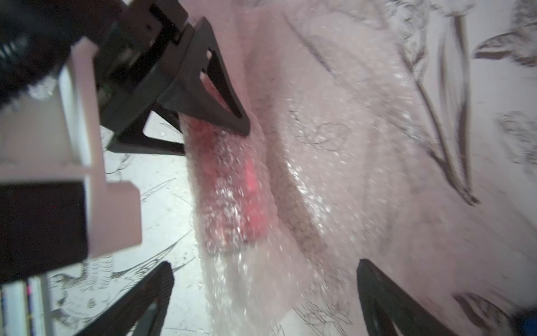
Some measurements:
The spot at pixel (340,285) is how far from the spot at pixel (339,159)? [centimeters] Around 11cm
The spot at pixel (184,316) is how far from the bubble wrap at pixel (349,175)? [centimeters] Around 21cm
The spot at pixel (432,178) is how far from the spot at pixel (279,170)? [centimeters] Around 15cm
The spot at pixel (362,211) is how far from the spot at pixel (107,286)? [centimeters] Around 27cm
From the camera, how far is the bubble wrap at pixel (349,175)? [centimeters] Around 19cm
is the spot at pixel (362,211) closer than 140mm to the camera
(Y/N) N
